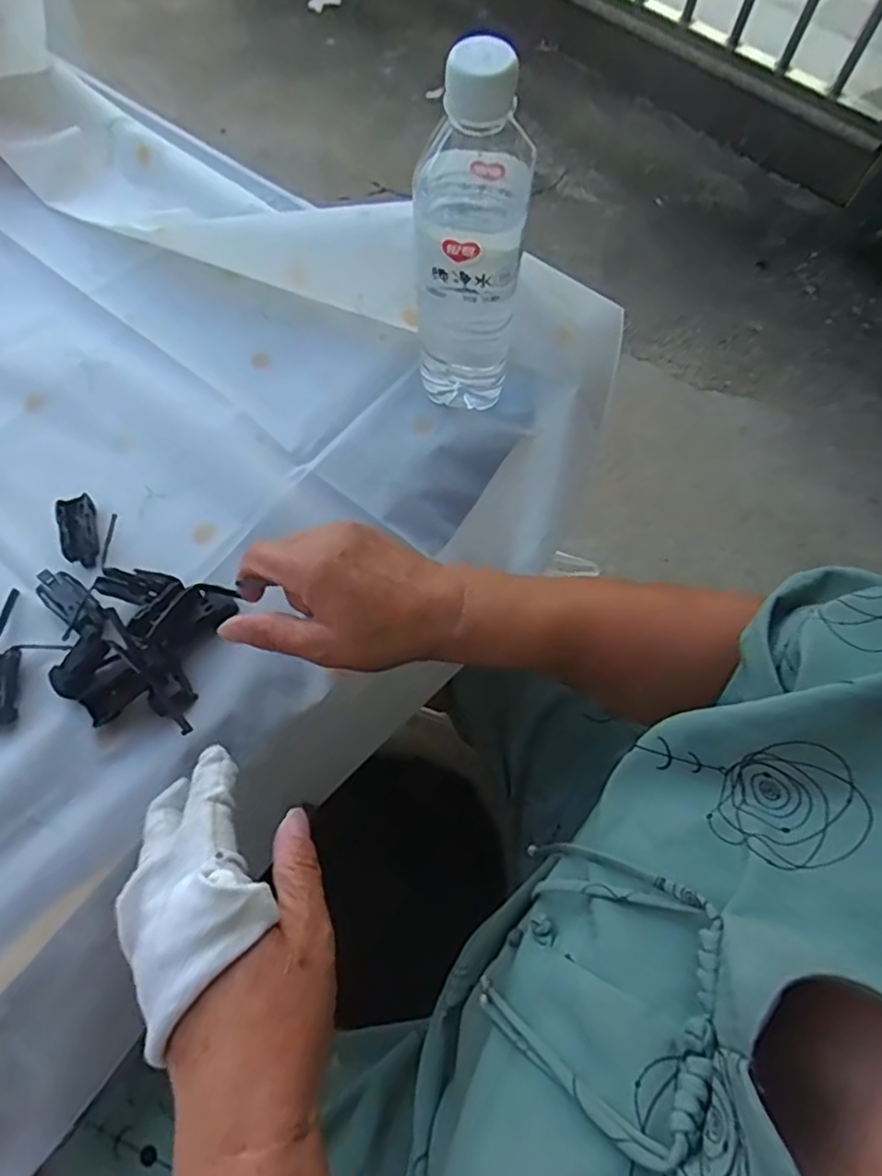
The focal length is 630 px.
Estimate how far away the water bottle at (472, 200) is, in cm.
37.6
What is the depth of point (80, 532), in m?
0.41
